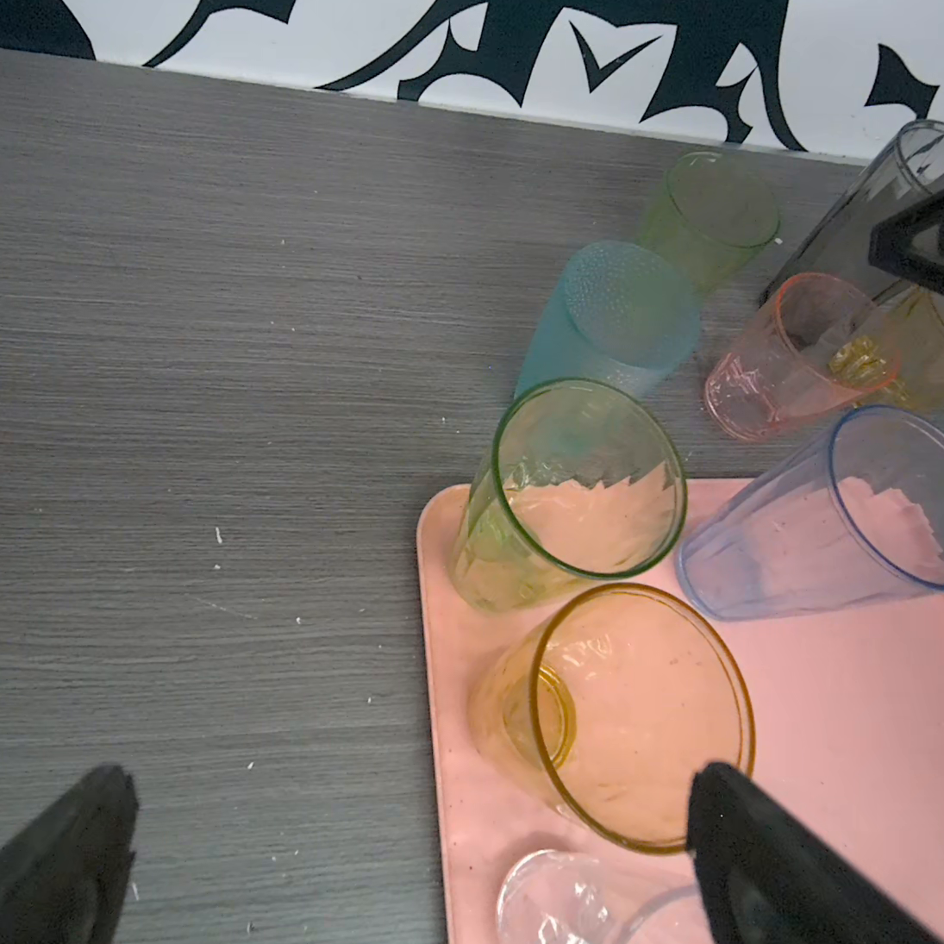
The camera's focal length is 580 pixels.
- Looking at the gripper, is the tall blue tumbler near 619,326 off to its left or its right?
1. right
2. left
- 1
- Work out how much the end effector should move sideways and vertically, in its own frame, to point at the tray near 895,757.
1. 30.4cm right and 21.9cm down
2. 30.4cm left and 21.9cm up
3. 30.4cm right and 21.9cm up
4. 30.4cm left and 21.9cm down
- 1
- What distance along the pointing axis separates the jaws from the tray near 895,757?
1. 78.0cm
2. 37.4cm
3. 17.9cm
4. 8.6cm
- 3
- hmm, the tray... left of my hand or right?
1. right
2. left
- 1
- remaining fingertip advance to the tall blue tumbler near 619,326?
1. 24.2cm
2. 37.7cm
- 1
